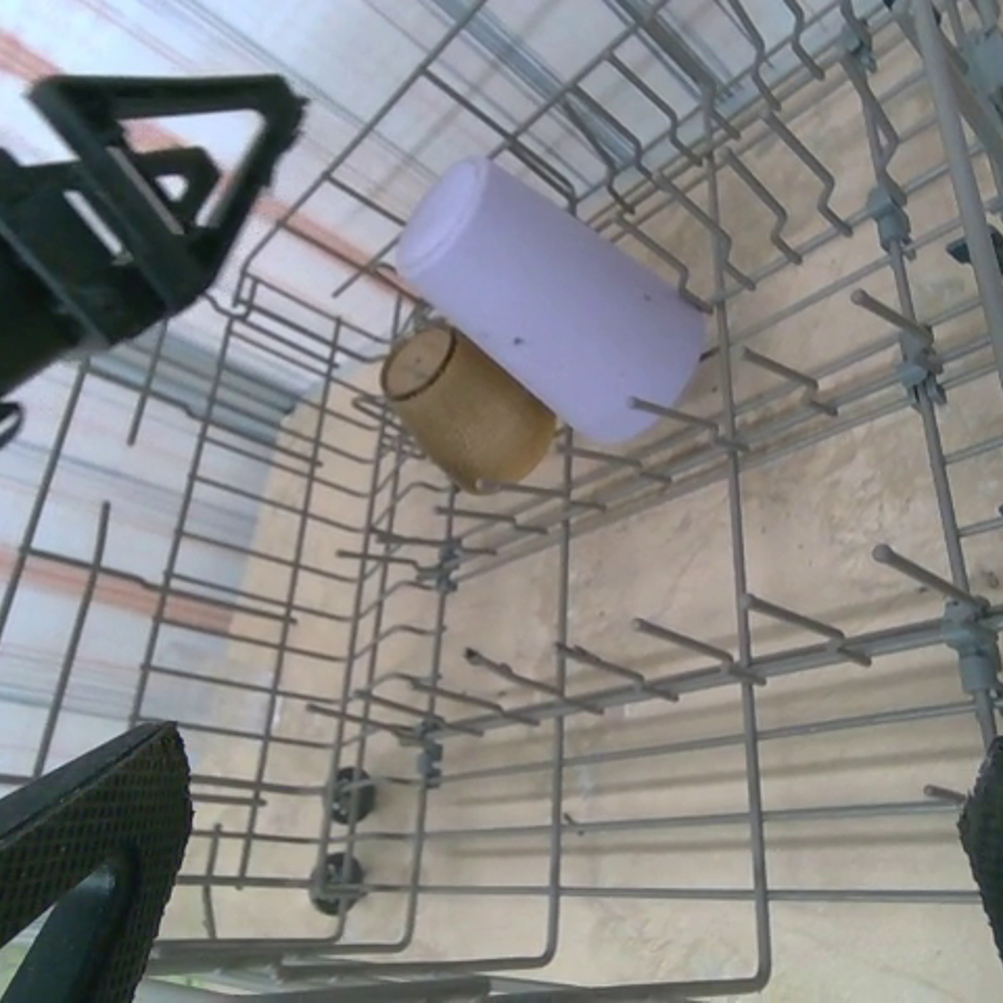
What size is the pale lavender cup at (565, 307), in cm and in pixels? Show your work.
Real size ≈ 14.2 cm
Opposite edges: (429, 191), (673, 400)
Apparent size = √((673 - 429)² + (400 - 191)²) = 321 px
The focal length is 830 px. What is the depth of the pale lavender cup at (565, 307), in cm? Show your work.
Depth = focal length · real size / apparent size = 830 · 14.2 / 321 = 36.7 cm
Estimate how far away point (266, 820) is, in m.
0.65
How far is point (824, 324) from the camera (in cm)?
39.9
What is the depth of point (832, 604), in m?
0.35
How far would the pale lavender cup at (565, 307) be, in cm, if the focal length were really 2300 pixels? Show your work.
Depth = focal length · real size / apparent size = 2300 · 14.2 / 321 = 101.7 cm
